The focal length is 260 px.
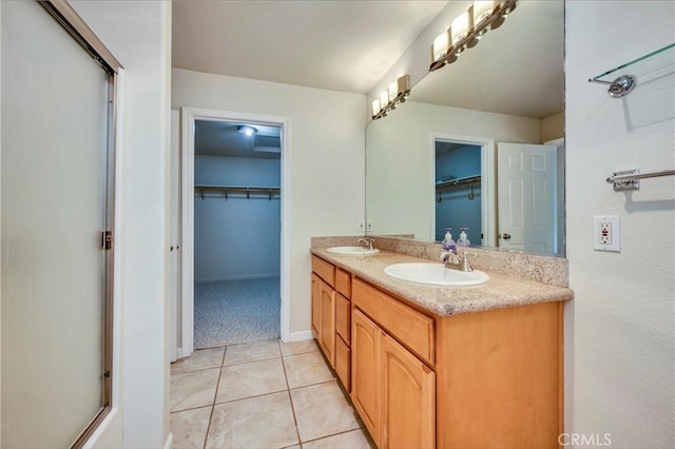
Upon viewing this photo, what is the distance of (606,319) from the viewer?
84 centimetres

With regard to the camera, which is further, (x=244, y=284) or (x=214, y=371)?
(x=244, y=284)

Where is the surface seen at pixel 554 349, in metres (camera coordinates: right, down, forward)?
(0.80, 0.46, 0.94)

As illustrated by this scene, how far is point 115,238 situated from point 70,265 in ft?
0.63

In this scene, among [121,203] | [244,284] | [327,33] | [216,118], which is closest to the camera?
[121,203]

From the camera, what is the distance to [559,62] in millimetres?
986

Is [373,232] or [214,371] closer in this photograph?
[214,371]

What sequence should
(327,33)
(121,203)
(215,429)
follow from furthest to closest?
1. (327,33)
2. (215,429)
3. (121,203)

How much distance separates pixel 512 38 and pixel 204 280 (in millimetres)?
4991

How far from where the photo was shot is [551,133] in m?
1.05

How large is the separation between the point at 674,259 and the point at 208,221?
16.5 ft

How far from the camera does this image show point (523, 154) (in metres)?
1.22

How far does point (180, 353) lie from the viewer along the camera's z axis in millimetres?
2080

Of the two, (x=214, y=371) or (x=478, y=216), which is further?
(x=214, y=371)

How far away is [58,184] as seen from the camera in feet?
2.84

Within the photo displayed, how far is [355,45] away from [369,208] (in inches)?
52.8

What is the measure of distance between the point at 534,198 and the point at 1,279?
1.84 metres

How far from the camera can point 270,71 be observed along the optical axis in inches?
85.7

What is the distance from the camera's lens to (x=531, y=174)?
1.17 metres

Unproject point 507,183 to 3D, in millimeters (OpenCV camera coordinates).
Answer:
(872, -208, 1312)

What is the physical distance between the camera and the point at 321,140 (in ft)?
8.03

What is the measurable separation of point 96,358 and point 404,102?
7.69 feet

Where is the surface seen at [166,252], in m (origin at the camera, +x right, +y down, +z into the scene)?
(-0.78, 0.13, 1.17)
